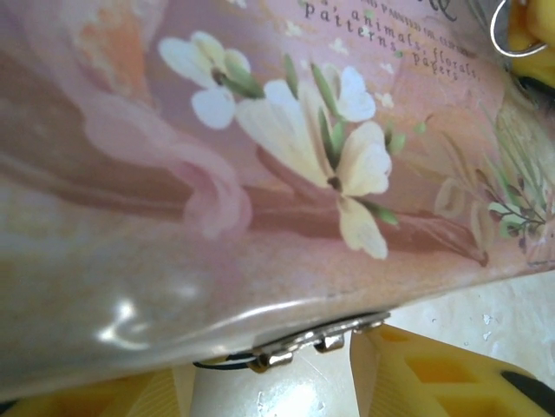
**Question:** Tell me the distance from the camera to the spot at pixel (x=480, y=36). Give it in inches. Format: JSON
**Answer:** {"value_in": 3.8}

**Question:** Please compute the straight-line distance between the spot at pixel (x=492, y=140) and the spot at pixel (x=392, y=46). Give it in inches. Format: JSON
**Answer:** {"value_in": 1.4}

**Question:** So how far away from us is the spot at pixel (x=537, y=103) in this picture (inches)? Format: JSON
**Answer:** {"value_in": 4.2}

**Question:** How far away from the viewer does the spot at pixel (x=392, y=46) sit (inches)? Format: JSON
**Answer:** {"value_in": 2.7}

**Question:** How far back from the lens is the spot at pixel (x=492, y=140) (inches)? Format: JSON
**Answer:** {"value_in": 3.2}

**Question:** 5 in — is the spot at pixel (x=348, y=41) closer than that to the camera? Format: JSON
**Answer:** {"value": true}

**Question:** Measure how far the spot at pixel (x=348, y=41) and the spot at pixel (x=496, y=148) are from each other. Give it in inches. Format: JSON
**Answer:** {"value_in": 1.9}

